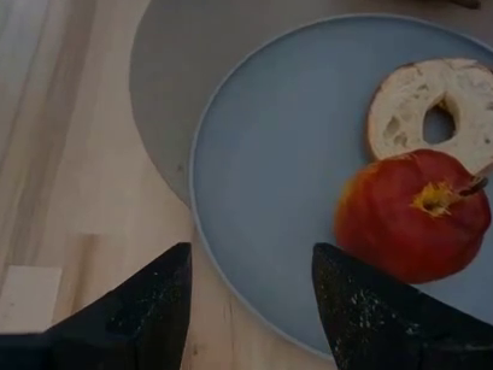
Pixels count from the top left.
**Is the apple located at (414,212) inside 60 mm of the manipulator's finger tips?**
No

